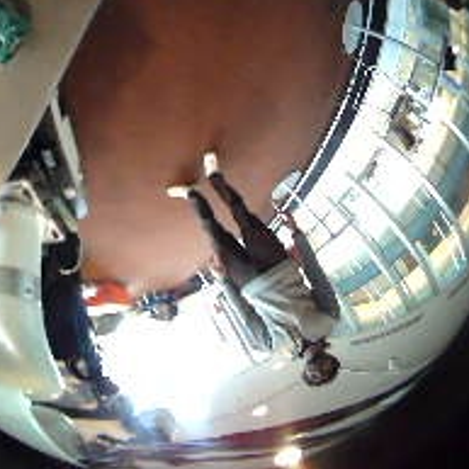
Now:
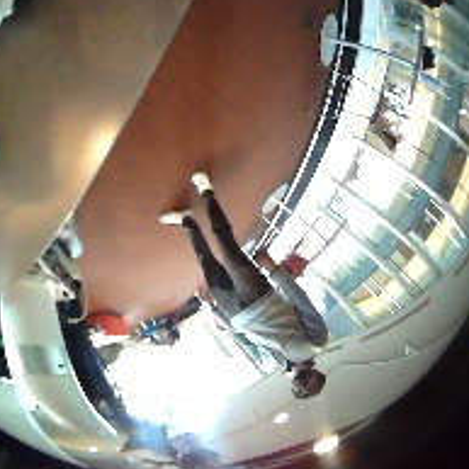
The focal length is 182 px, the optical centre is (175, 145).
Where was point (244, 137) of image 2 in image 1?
[258, 116]
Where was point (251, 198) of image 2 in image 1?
[262, 181]
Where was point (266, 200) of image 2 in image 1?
[276, 185]
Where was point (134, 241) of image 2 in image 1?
[141, 211]
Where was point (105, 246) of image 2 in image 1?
[110, 212]
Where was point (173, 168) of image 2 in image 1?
[184, 143]
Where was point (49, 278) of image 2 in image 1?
[39, 211]
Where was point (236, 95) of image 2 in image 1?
[253, 73]
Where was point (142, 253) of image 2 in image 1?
[148, 224]
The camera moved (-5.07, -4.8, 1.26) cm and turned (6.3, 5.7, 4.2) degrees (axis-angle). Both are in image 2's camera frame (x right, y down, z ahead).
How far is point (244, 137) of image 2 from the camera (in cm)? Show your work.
Same point in image 1: (258, 116)
Lens distortion: too large to triangulate
Estimated depth ≈ 143.7 cm
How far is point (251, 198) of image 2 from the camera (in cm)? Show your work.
Same point in image 1: (262, 181)
Lens distortion: too large to triangulate
Estimated depth ≈ 208.3 cm
